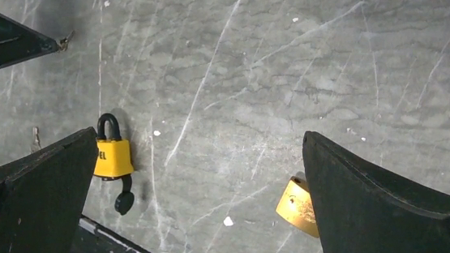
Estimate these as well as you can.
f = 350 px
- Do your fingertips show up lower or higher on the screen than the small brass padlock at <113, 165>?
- In the photo, the fingertips appear higher than the small brass padlock at <113, 165>.
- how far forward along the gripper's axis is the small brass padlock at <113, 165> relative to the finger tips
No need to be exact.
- Roughly 9 centimeters ahead of the tips.
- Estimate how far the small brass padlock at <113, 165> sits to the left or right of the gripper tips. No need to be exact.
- From here, 9 centimeters to the left.
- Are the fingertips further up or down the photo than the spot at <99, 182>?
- In the photo, the fingertips appear further up.
